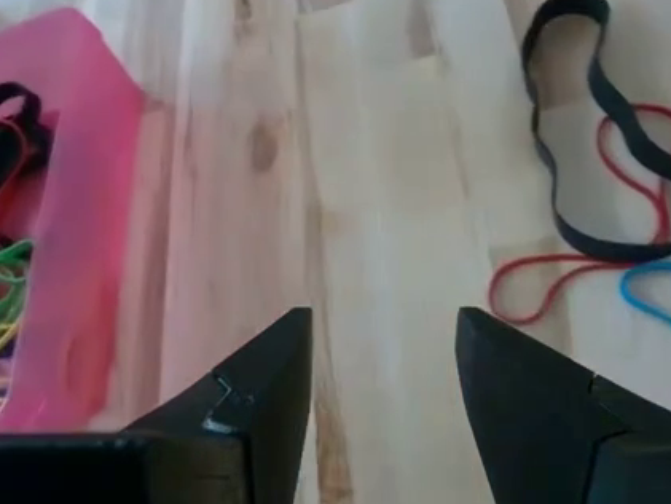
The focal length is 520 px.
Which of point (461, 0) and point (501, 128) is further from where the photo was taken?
point (461, 0)

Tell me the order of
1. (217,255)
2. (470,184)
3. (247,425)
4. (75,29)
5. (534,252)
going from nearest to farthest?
1. (247,425)
2. (534,252)
3. (470,184)
4. (217,255)
5. (75,29)

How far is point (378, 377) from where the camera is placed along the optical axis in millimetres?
245

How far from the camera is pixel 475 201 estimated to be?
0.261 m

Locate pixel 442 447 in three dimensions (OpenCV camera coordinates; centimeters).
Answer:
(4.7, 8.5, 22.4)

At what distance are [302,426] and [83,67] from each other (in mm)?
300

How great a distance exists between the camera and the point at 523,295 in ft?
0.774

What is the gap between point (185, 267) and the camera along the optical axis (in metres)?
0.306

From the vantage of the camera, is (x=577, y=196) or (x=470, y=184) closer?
(x=577, y=196)

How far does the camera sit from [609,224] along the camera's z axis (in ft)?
0.769

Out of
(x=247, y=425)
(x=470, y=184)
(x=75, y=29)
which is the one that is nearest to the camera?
(x=247, y=425)

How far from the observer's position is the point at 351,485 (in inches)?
9.13

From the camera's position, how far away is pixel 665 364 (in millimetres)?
207

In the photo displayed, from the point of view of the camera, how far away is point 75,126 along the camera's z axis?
0.971 ft

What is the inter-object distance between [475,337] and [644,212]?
185 millimetres

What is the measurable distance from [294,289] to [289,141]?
0.314ft

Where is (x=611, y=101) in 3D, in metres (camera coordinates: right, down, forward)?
(0.136, -0.074, 0.249)

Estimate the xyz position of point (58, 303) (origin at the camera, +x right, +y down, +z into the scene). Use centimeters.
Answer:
(-14.0, 2.6, 26.2)

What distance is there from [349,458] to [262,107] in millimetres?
217

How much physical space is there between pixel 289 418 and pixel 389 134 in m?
0.235

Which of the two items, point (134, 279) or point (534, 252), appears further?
point (134, 279)

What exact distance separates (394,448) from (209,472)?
0.201 m

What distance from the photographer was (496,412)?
0.085 m
